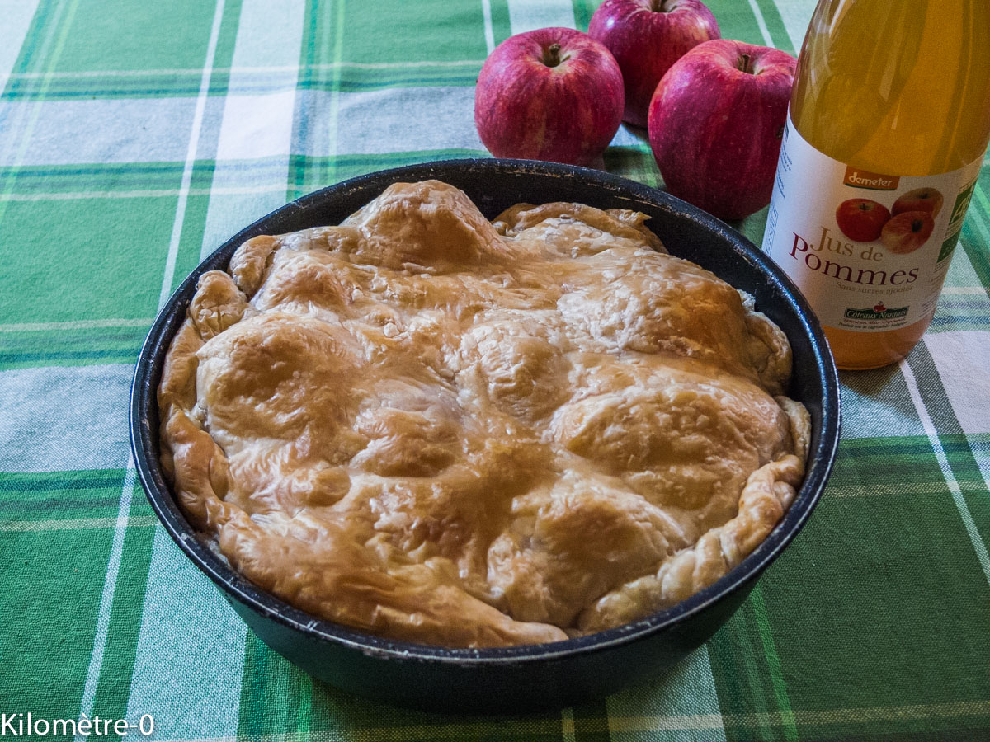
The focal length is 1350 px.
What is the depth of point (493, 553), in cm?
46.7
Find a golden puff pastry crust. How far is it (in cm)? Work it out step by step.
Location: (480, 419)
Endpoints: (158, 404), (807, 439)
Apparent span = sqrt((807 - 158)^2 + (439 - 404)^2) = 650 px
True span ≈ 23.7 cm
Distance from the camera = focal length * true span / apparent span = 1350 * 23.7 / 650 = 49.2 cm
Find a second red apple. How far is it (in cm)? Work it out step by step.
Location: (721, 125)
Endpoints: (707, 208), (737, 43)
Apparent span = sqrt((737 - 707)^2 + (208 - 43)^2) = 168 px
True span ≈ 8.4 cm
Distance from the camera = focal length * true span / apparent span = 1350 * 8.4 / 168 = 67.5 cm
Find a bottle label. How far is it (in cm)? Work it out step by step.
Location: (863, 236)
Endpoints: (772, 199), (946, 269)
Apparent span = sqrt((946 - 772)^2 + (269 - 199)^2) = 188 px
True span ≈ 7.9 cm
Distance from the camera = focal length * true span / apparent span = 1350 * 7.9 / 188 = 56.7 cm
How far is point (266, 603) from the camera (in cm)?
43.7
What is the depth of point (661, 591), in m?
0.459
